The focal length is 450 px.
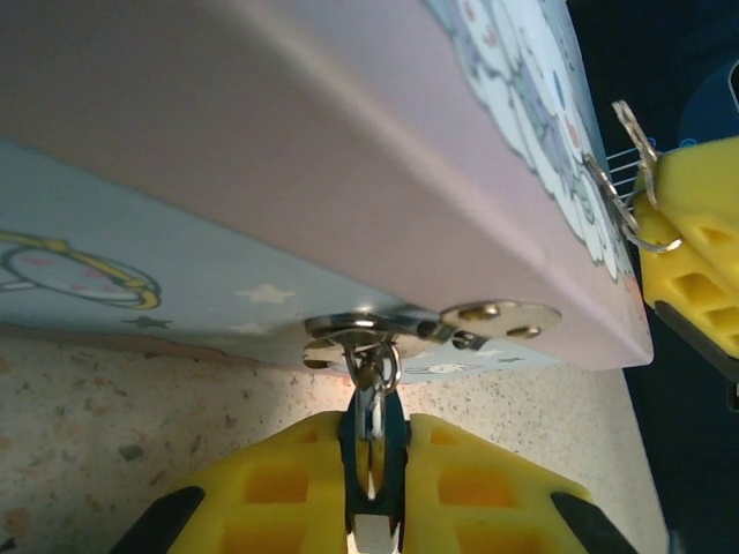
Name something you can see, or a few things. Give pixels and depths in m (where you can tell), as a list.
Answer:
- cartoon-printed tin (289,173)
- hasp (381,327): 0.066 m
- tiny dark padlock (393,456): 0.074 m

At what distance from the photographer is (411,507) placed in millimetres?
59

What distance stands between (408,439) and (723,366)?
106 millimetres

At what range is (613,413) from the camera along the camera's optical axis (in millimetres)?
427

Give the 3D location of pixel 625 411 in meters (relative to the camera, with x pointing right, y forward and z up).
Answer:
(0.275, 0.479, -0.145)

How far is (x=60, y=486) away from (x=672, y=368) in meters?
0.651

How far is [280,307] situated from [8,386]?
0.045 metres

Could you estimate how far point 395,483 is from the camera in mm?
73

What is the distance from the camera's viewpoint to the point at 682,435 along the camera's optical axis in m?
0.549

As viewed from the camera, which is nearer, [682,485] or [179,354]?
[179,354]

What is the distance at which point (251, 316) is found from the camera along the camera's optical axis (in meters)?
0.064

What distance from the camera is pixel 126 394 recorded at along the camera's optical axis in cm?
8.1

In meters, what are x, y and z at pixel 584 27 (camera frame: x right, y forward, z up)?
(0.295, 0.609, 0.342)

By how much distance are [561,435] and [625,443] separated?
213 millimetres

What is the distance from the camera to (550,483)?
64 millimetres

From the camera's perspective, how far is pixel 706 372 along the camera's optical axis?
535 millimetres

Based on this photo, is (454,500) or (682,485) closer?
(454,500)

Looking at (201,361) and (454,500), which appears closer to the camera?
(454,500)
